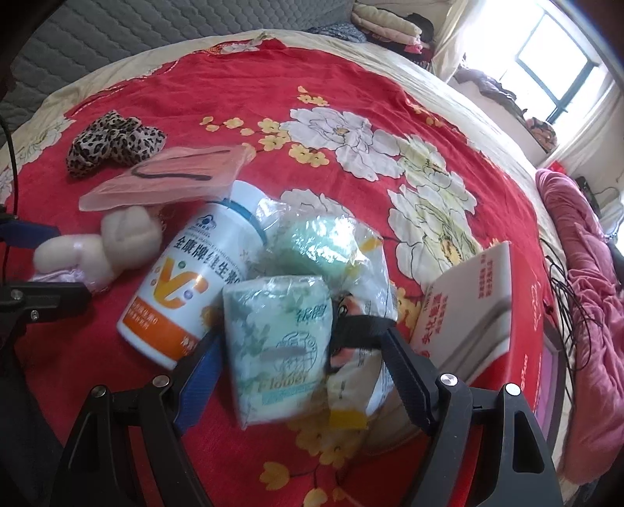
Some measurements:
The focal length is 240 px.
If you measured straight from the surface at (222, 273) to the surface at (421, 179) with a ruler, what would you get? No need to be exact. -> 27 centimeters
How far is the surface at (452, 210) from me, looking through this camera? No need to be exact. -> 26 centimeters
Q: distance between the surface at (415, 417) and the surface at (339, 204)? No need to be exact. -> 17 centimeters
Who is nearer to the camera, the surface at (339, 204) or the surface at (222, 273)? -> The surface at (222, 273)
Any idea how far the surface at (390, 459) is from the surface at (452, 210)? No need to be exact. -> 28 centimeters
